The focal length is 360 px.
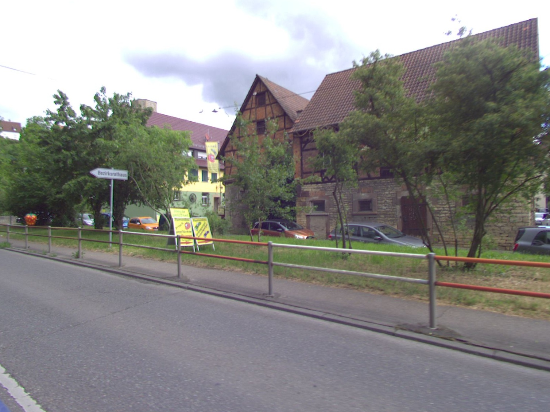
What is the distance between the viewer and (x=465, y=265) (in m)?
7.55

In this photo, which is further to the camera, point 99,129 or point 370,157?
point 99,129

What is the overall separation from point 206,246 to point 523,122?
907 centimetres

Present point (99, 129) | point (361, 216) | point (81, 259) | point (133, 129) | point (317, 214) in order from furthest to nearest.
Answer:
point (317, 214) > point (361, 216) > point (99, 129) > point (133, 129) > point (81, 259)

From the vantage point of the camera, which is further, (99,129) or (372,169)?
(99,129)

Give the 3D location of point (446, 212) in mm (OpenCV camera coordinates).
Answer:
(8333, 315, 17924)

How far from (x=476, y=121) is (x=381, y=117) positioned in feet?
5.43

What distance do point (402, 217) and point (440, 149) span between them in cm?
1378

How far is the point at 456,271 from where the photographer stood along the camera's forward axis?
7.32m

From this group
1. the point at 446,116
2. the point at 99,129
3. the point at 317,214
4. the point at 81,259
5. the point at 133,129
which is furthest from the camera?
the point at 317,214

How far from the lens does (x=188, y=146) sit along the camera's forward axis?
1630 centimetres

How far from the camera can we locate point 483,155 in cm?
628

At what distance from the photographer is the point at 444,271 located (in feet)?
24.1

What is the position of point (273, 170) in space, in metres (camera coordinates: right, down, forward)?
(-0.05, -0.98, 10.32)

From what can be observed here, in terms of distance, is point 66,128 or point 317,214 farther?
point 317,214

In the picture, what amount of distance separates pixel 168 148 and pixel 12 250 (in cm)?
704

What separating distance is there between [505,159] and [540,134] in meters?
0.77

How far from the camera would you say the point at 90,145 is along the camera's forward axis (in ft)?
59.1

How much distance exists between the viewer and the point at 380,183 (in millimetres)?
19891

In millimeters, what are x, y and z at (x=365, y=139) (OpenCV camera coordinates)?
(1882, -1344, 7668)

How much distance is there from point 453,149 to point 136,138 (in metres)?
13.8

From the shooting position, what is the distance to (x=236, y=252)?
1071 centimetres

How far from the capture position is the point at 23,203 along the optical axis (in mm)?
25852
